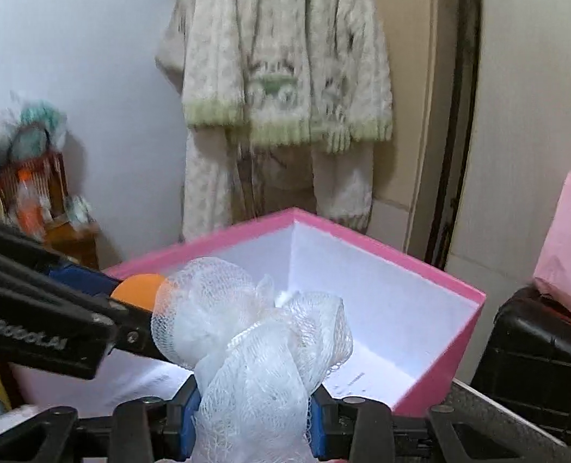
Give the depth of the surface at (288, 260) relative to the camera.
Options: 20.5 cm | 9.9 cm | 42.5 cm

42.5 cm

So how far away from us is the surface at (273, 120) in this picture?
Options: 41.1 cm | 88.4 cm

88.4 cm

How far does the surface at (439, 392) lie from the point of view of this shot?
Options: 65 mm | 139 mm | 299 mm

299 mm

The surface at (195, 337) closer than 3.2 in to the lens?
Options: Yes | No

No

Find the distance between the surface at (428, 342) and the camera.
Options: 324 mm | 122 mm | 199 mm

324 mm

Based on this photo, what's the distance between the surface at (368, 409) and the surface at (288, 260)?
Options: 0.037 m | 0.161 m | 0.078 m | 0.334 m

0.334 m

